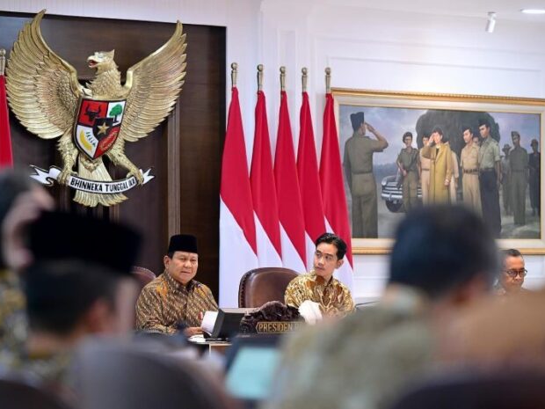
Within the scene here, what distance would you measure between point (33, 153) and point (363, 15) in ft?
12.2

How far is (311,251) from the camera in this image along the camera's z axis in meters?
17.0

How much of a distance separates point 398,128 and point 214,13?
7.59ft

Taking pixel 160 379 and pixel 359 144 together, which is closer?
pixel 160 379

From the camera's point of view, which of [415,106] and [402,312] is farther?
[415,106]

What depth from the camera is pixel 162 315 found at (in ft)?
42.7

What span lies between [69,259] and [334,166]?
1325 centimetres

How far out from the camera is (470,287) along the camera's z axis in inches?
124

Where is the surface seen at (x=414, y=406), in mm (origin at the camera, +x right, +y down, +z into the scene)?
(170, 242, 2311)

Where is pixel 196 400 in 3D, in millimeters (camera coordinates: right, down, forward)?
(-122, 315, 3098)

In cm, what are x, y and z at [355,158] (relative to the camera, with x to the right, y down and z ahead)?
(77, -42, 1790)

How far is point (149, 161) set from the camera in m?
16.7

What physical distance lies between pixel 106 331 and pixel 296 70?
44.5 ft

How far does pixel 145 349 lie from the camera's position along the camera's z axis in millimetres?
3394

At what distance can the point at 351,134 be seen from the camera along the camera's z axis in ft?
58.6

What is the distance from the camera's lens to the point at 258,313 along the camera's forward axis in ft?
34.6

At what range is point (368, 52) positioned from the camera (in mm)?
18017

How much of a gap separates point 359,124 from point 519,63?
2159 mm

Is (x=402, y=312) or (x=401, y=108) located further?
(x=401, y=108)

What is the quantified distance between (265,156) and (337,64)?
5.46 feet

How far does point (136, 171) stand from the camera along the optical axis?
53.6 ft
